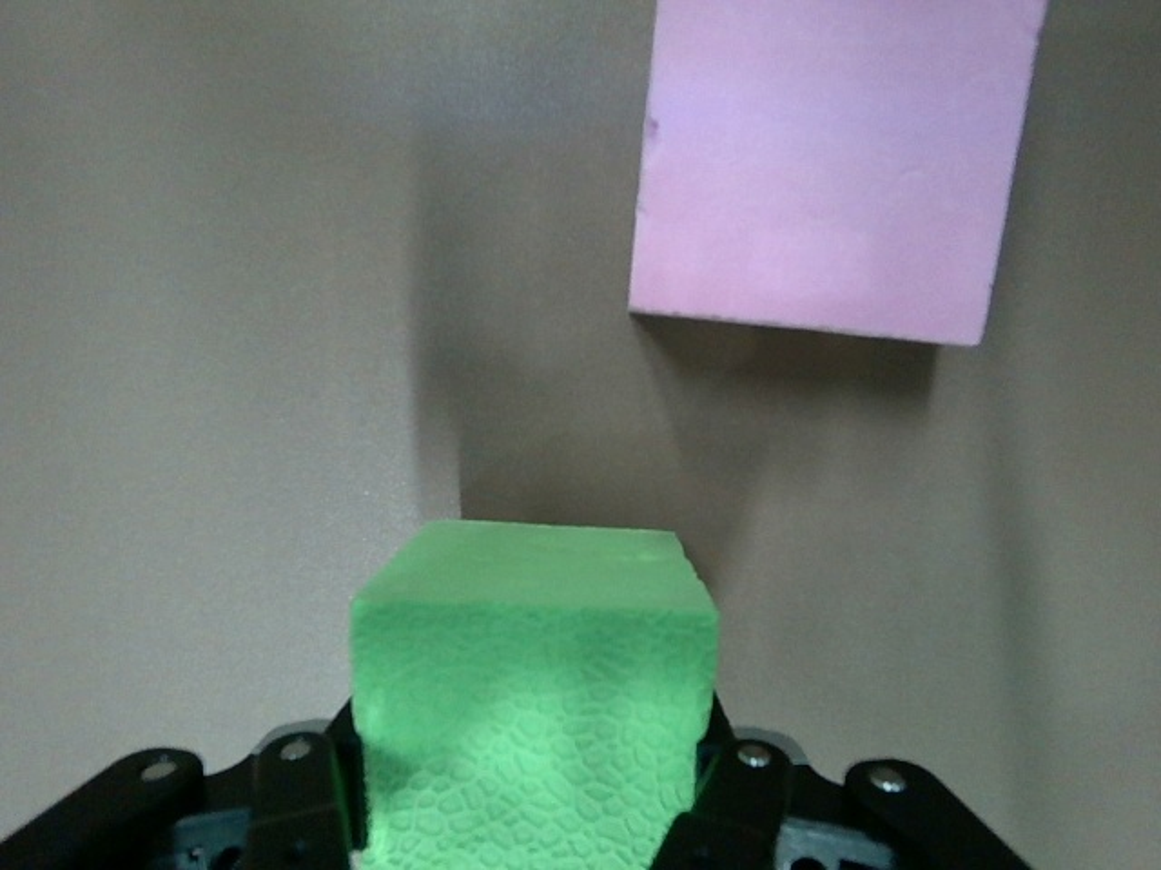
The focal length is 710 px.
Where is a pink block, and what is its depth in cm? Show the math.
Position in the image: (833, 164)
Endpoints: (644, 136), (1012, 174)
Size in the image = √((1012 − 644)² + (174 − 136)²) = 370 px
Physical size ≈ 6.1 cm
Depth = focal length × physical size / size in the image = 710 × 6.1 / 370 = 11.7 cm
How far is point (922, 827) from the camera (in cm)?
9.6
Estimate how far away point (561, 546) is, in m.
0.15
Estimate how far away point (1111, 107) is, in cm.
16.1
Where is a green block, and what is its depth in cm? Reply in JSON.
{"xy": [526, 680], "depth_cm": 11.5}
